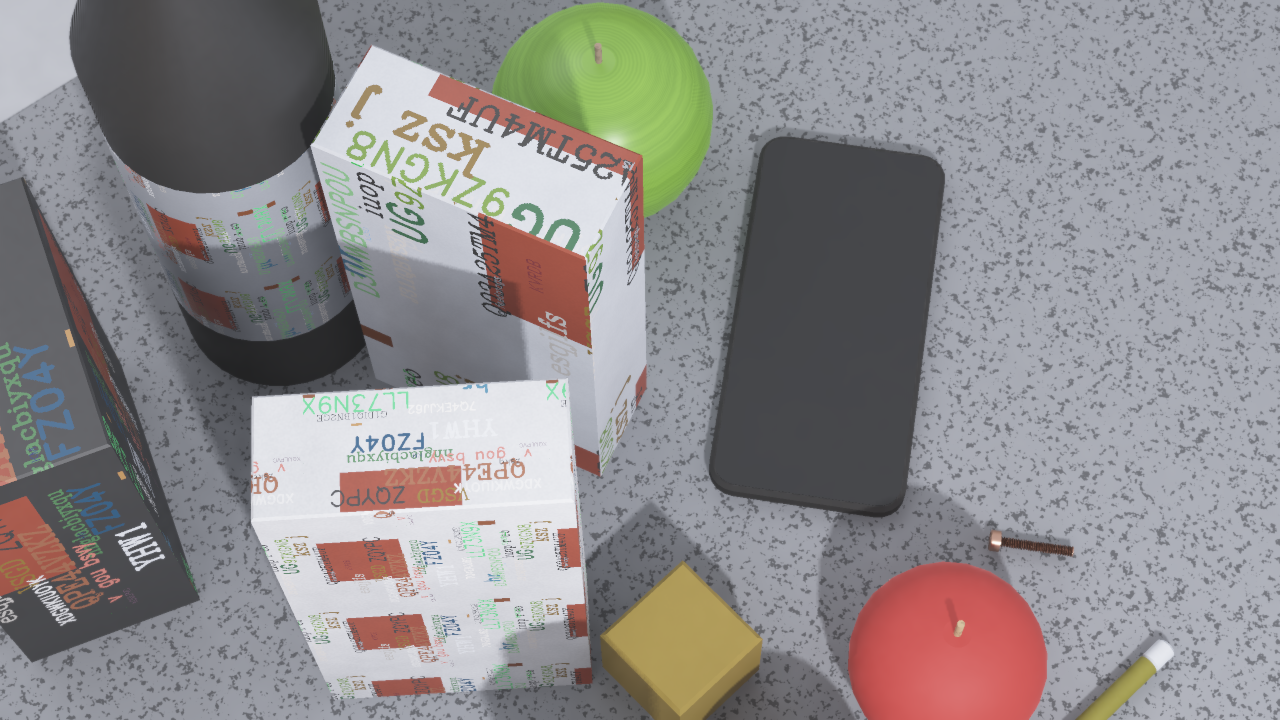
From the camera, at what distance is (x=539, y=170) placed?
0.697 metres

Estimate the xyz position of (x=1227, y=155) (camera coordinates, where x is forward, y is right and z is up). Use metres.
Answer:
(0.897, 0.226, 0.079)

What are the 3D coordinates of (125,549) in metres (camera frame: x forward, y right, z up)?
(0.764, -0.169, -0.062)

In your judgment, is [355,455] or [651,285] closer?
[355,455]

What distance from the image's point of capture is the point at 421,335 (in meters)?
0.801

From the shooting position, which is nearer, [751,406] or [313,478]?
[313,478]

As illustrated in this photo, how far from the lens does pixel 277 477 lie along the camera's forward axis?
653mm

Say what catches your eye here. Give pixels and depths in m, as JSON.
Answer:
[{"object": "block", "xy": [681, 649], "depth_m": 0.778}, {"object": "box", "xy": [488, 243], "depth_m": 0.706}]

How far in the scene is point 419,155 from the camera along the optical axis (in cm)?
70.0

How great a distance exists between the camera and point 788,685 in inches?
32.00

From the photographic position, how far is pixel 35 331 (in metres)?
0.709

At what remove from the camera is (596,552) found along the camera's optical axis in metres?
0.834

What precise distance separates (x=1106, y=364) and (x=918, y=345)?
7.1 centimetres

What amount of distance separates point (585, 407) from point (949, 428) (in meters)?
0.146

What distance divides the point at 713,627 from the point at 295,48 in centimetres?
23.9

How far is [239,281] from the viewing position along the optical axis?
781mm

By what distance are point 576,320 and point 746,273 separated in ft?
0.508
